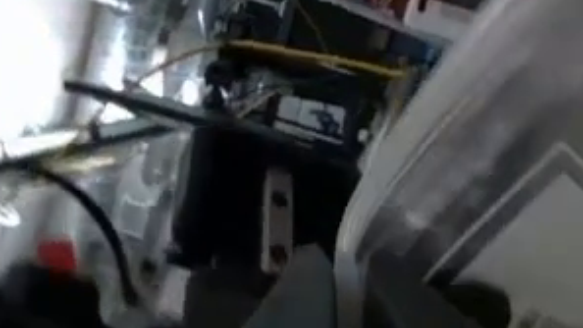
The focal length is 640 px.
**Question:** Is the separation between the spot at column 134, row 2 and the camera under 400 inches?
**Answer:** yes

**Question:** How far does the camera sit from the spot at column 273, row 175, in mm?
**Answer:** I'd estimate 207 millimetres.

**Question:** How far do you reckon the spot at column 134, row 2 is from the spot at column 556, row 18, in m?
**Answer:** About 4.155 metres apart.

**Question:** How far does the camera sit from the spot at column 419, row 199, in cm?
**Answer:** Estimated at 10.2 centimetres.

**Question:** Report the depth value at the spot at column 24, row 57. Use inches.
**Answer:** The camera is 128.9 inches from the spot at column 24, row 57.

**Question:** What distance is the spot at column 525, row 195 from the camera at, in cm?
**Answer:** Close to 10.4 centimetres.

